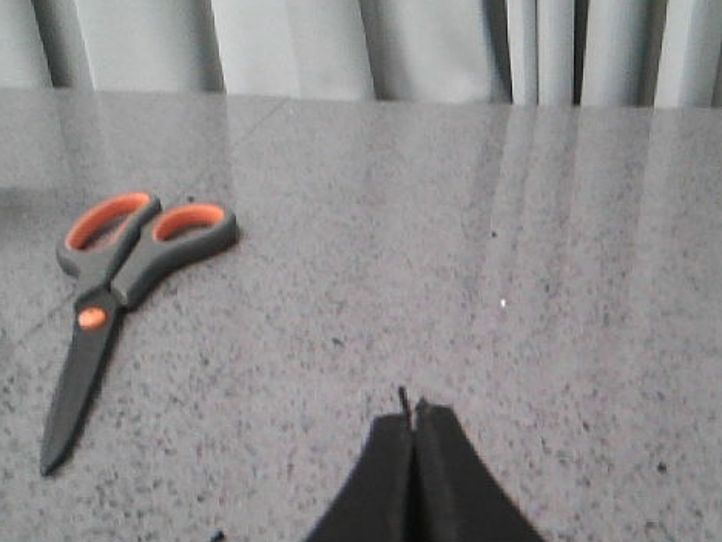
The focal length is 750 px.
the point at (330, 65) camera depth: 0.633 m.
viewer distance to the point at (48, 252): 0.381 m.
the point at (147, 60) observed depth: 0.667 m.
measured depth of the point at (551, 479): 0.223 m.
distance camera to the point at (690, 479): 0.219 m.
